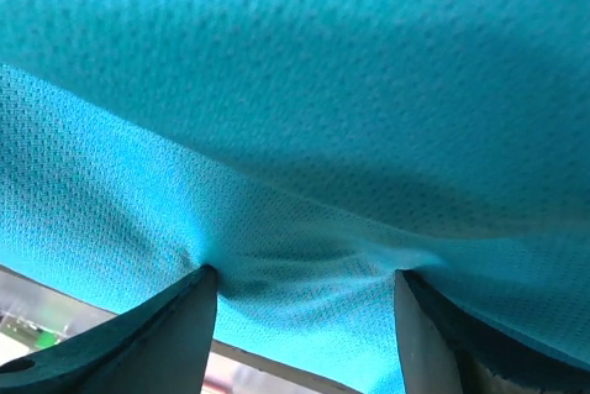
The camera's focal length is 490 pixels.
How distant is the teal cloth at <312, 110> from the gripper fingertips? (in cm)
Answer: 7.5 cm.
